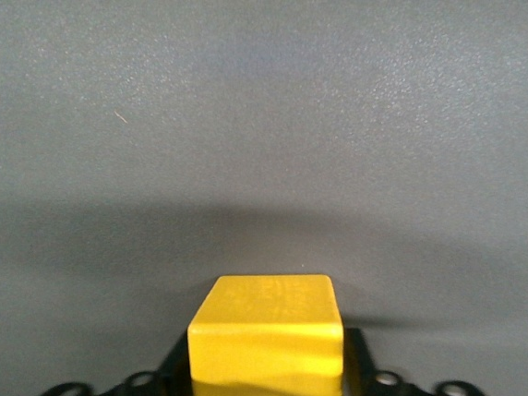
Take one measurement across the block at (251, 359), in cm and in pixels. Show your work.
Physical span ≈ 4.9 cm
Endpoints: (190, 359), (342, 359)
Span in the image = 342 − 190 = 152 px
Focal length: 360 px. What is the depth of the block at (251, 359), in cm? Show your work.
Distance = focal length × physical span ÷ span in the image = 360 × 4.9 ÷ 152 = 11.6 cm
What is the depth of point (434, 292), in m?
0.162
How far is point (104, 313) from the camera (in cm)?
16.3
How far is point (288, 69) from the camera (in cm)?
14.6
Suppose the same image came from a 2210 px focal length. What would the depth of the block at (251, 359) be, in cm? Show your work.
Distance = focal length × physical span ÷ span in the image = 2210 × 4.9 ÷ 152 = 71.2 cm
